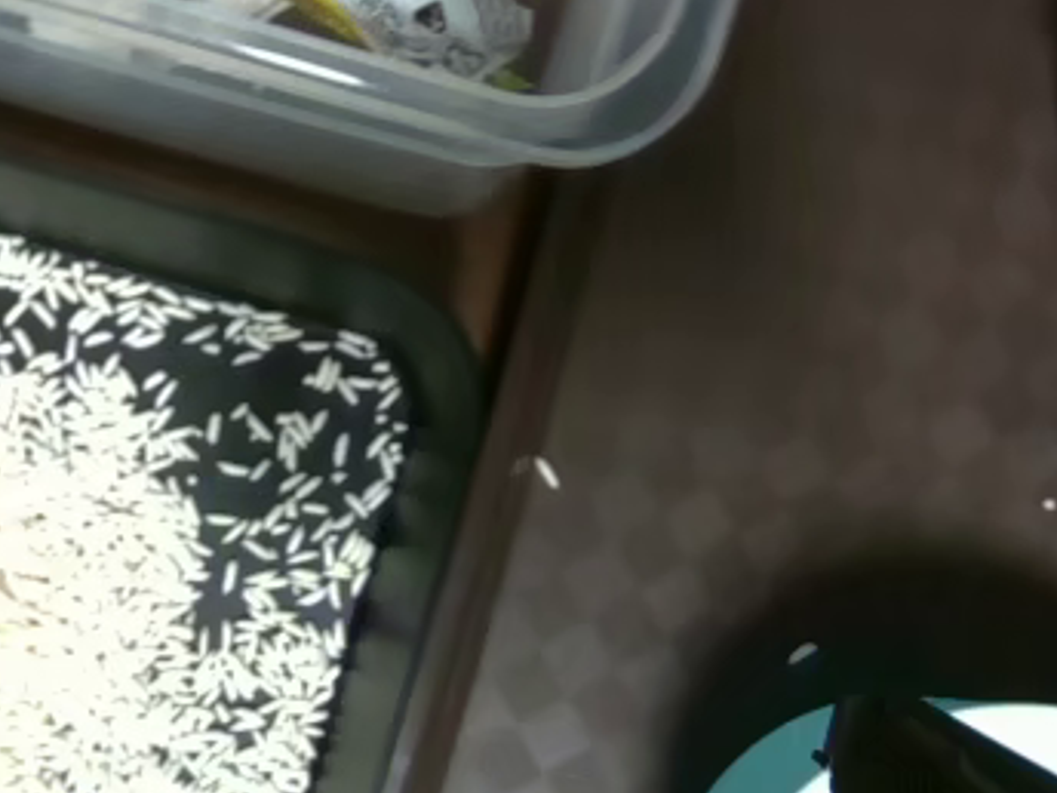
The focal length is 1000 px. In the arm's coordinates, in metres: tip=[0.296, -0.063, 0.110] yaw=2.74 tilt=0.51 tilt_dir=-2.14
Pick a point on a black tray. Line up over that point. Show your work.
Black tray: at (164, 238)
Spot straight below the gripper: (343, 576)
Error right in the picture: about -0.039 m
Error up in the picture: about 0.071 m
Picture right, in the arm's axes = (cos(yaw), sin(yaw)) = (cos(2.74), sin(2.74)) = (-0.920, 0.391)
Picture up, in the arm's axes = (-sin(yaw), cos(yaw)) = (-0.391, -0.920)
Move = error right * picture right + error up * picture up = -0.039 * (-0.920, 0.391) + 0.071 * (-0.391, -0.920) = (0.008, -0.081) m
Target = tip + move = (0.296, -0.063) + (0.008, -0.081) = (0.304, -0.144) m
Length of the move = sqrt(0.008^2 + (-0.081)^2) = 0.081 m
Lined up before moving (within 0.02 m)? 0.081 >= 0.02, so no
